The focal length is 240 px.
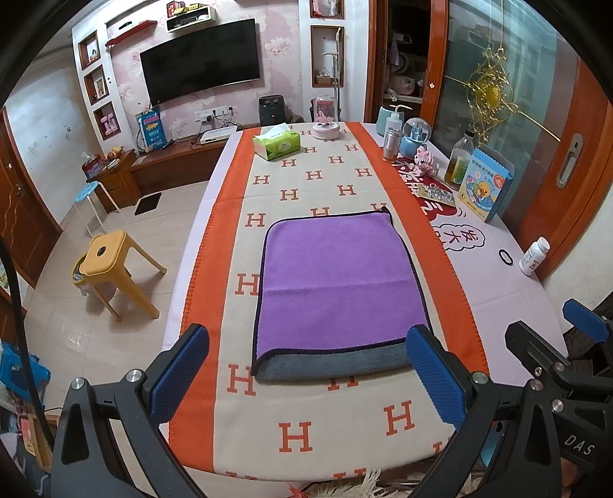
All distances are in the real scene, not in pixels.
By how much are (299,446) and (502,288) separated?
0.507 meters

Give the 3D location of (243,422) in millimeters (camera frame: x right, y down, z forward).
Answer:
(-89, 234, 270)

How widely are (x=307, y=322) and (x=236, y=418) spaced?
189 mm

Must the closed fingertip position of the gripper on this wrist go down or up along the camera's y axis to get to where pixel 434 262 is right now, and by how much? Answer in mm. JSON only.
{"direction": "up", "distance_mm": 28}

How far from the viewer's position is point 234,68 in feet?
4.861

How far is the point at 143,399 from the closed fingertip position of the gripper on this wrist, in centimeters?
9.4

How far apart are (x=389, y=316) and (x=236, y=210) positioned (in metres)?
0.421

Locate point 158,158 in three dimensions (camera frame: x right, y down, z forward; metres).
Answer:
(-1.352, -0.929, 1.725)

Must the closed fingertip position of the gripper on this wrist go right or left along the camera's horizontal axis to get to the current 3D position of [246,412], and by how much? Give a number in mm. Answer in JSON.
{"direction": "left", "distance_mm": 84}

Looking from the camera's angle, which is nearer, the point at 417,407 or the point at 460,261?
the point at 417,407

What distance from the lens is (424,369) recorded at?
8.7 cm

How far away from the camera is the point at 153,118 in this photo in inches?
65.27

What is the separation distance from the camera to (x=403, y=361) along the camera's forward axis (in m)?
0.303

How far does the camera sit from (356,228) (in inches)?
19.44

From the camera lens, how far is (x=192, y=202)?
1.821 metres

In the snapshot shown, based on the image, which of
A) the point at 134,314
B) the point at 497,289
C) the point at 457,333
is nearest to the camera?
the point at 457,333

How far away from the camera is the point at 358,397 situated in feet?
0.957

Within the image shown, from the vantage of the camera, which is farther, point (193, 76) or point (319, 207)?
point (193, 76)

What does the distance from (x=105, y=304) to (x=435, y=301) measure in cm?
160.3

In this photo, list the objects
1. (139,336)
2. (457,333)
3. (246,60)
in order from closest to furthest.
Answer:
(457,333) → (139,336) → (246,60)

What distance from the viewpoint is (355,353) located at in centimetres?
31.9

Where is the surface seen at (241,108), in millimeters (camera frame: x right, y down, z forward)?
(-601, -1424, 1852)

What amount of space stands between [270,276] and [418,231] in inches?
13.56

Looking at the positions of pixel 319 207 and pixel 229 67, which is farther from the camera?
pixel 229 67

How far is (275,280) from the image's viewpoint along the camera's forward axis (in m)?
0.419

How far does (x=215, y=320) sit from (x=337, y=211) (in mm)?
356

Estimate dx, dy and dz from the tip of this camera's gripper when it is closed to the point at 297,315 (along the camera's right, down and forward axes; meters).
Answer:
(-0.013, 0.056, 0.246)
